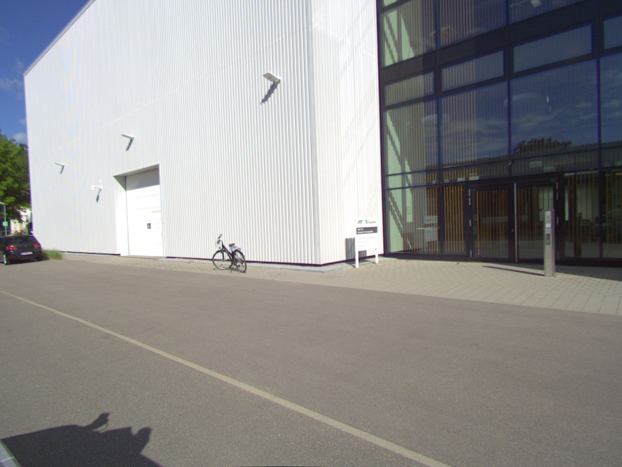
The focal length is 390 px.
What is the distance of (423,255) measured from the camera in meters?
13.8

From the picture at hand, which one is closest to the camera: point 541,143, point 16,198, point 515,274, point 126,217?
point 515,274

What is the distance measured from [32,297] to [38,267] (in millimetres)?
10621

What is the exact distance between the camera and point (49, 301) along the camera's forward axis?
8.70m

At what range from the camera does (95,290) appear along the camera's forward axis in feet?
33.4

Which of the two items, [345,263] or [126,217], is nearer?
[345,263]

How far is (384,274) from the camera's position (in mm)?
10508

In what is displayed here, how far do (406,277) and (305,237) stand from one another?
3495 mm

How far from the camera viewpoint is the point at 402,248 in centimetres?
1593

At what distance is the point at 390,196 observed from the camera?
15172mm

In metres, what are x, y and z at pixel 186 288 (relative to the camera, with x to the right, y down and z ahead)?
(-3.10, 1.34, 9.48)

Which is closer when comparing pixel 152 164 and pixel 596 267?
pixel 596 267

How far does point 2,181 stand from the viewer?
4218cm

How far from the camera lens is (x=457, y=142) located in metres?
12.9

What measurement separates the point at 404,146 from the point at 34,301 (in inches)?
474

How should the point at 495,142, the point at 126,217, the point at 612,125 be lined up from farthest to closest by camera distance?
the point at 126,217 → the point at 495,142 → the point at 612,125

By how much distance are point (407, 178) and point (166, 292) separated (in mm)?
11129

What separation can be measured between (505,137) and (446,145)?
1.73 m

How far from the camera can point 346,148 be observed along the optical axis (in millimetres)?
12954

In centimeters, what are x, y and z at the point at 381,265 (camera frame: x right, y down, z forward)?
(228, 99, 1278)

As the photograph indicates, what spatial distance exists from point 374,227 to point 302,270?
2788mm

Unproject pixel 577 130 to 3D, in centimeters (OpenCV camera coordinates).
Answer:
(708, -267, 1091)

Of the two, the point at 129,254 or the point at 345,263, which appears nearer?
the point at 345,263
